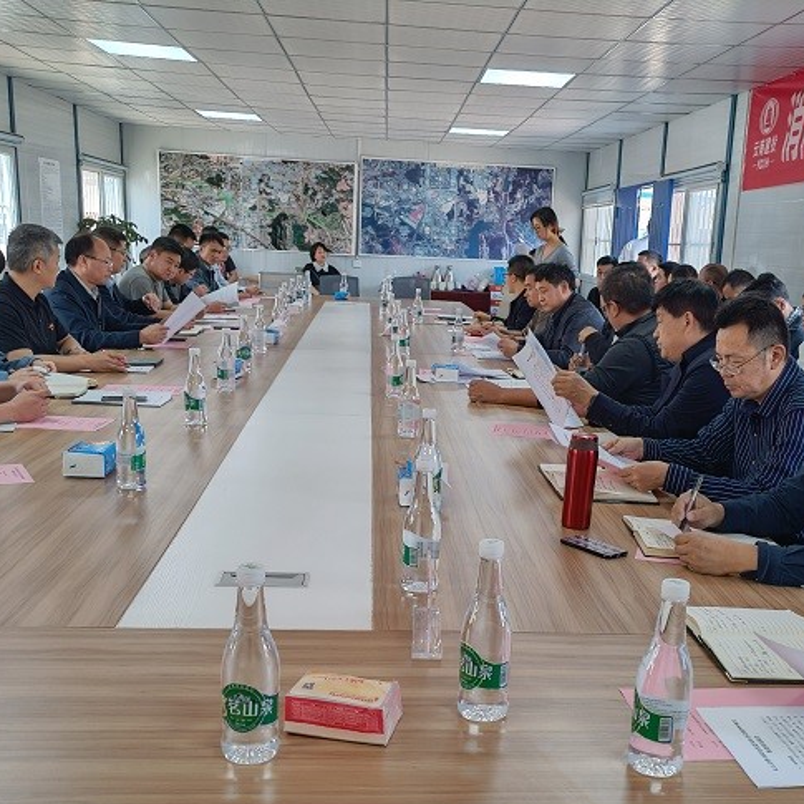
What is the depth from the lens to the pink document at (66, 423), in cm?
313.2
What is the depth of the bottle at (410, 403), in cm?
316.7
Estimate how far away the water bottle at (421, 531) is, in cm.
180.3
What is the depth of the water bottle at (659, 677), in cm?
124.6
